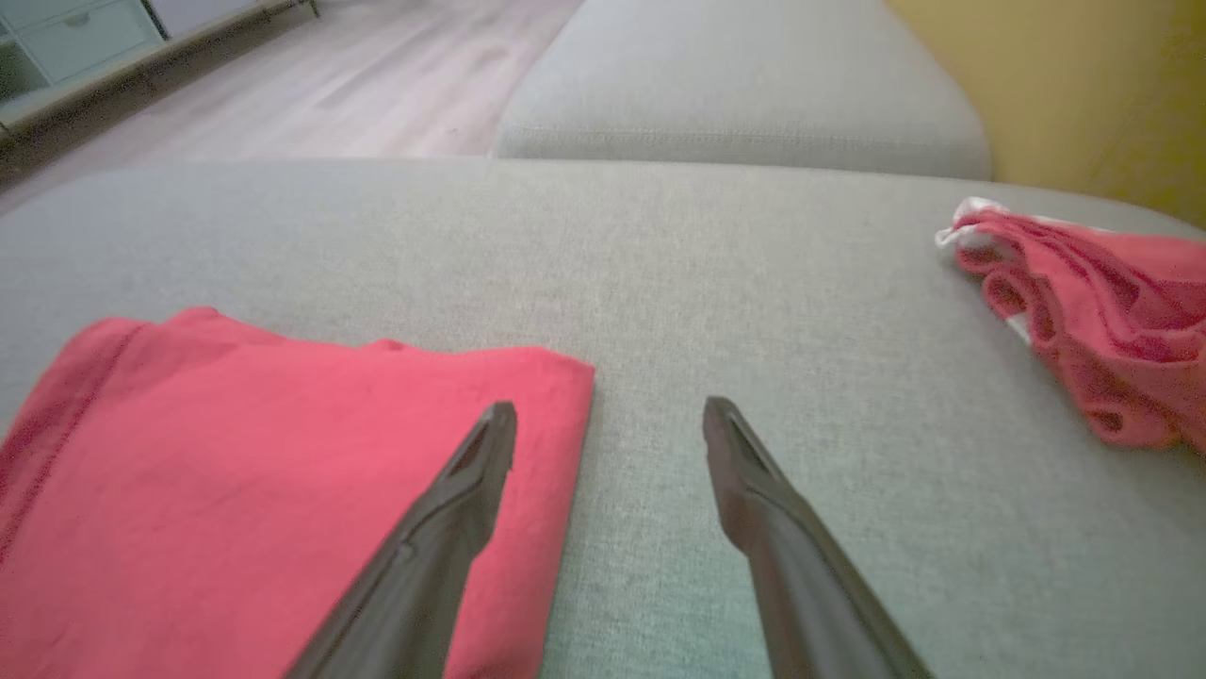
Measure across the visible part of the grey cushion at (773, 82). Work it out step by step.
Actual size ≈ 50.8 cm
Endpoints: (531, 71), (961, 91)
Size in pixels = sqrt((961 - 531)^2 + (91 - 71)^2) = 430 px
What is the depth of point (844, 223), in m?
0.284
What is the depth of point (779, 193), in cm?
31.6
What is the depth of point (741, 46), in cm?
55.2
